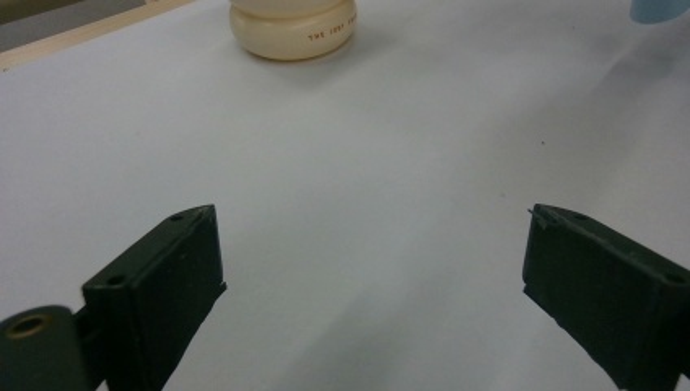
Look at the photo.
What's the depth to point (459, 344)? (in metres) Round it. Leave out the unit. 0.13
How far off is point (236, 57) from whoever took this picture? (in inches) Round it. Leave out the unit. 11
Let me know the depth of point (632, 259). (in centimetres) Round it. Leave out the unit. 6
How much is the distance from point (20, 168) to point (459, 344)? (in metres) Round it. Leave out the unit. 0.25
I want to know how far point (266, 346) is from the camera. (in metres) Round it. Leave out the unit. 0.13
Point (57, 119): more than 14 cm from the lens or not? Yes
